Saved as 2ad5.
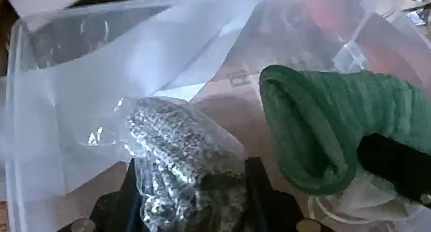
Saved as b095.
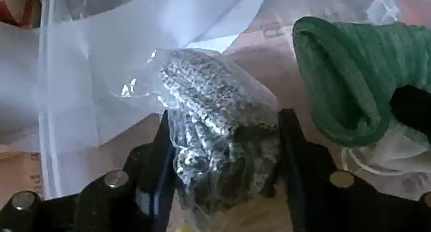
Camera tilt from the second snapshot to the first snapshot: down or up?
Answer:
up
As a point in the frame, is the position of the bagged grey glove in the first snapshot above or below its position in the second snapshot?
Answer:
below
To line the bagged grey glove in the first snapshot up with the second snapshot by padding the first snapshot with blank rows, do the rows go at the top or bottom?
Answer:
bottom
